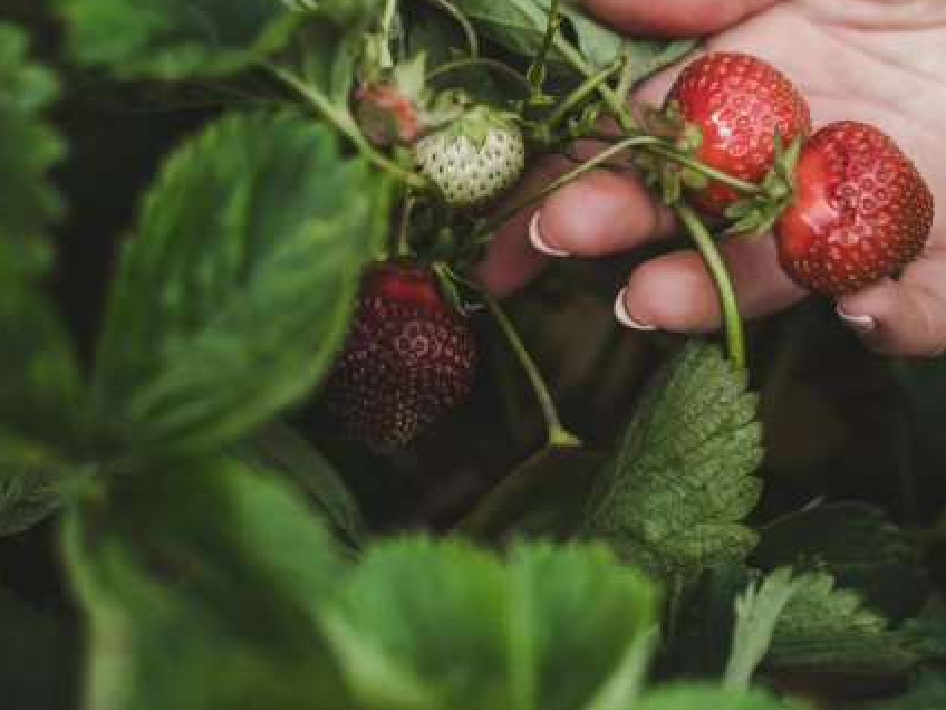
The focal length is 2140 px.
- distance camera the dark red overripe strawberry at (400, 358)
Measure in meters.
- Relative to the camera, the dark red overripe strawberry at (400, 358) sits at a depth of 0.435 meters.
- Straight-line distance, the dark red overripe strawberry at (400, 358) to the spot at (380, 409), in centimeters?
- The dark red overripe strawberry at (400, 358) and the spot at (380, 409) sit about 1.5 centimeters from each other.
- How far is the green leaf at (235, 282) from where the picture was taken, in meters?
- Seen from the camera, the green leaf at (235, 282) lies at a depth of 0.346 meters.
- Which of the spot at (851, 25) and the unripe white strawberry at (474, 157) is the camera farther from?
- As for the spot at (851, 25) and the unripe white strawberry at (474, 157), the farther away is the spot at (851, 25).
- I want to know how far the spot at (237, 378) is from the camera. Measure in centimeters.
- The distance between the lens and the spot at (237, 378) is 33.5 centimeters.
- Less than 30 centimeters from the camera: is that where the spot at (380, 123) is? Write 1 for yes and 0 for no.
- 0
